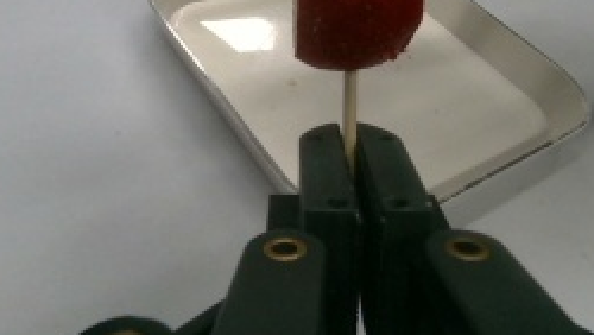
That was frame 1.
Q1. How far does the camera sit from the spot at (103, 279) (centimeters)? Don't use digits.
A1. Fourteen centimetres

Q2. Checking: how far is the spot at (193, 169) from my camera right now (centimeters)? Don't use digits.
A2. Seventeen centimetres

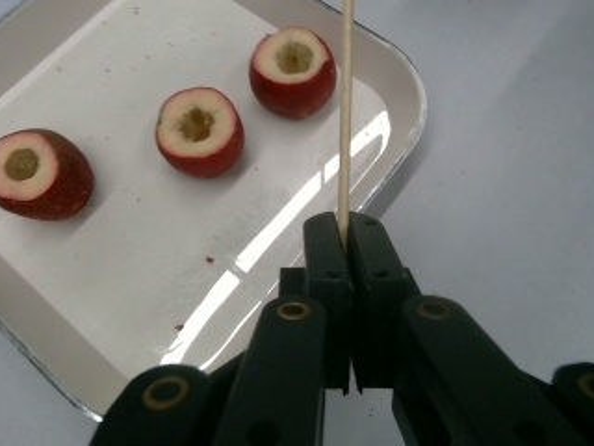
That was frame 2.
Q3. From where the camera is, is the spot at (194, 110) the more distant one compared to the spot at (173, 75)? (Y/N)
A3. N

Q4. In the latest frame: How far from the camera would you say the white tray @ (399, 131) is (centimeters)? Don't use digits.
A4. Fifteen centimetres

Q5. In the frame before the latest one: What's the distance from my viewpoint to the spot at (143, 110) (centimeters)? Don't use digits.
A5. Eighteen centimetres

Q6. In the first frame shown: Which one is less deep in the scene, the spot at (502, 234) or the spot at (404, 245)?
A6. The spot at (404, 245)

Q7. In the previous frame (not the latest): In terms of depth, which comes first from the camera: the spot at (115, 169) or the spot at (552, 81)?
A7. The spot at (115, 169)

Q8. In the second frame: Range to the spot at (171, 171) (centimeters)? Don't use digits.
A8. Fifteen centimetres

